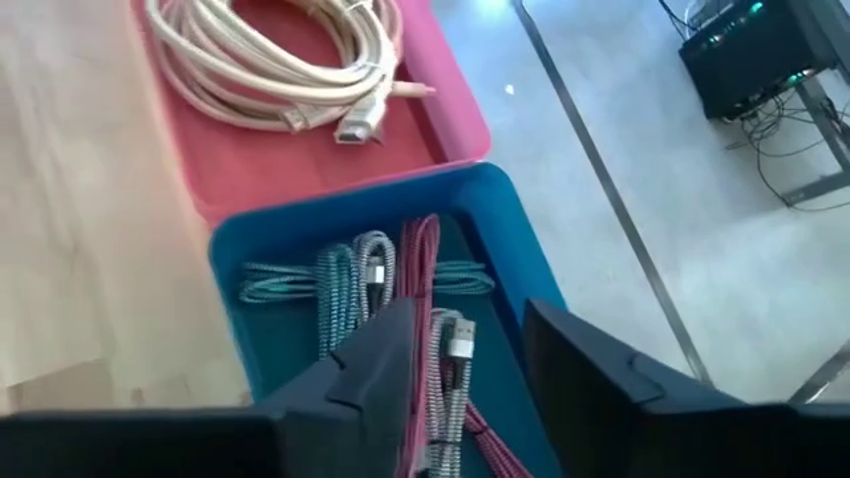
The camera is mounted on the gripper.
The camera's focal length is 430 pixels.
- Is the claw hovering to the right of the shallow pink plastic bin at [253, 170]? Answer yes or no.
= yes
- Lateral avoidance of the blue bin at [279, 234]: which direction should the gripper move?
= right
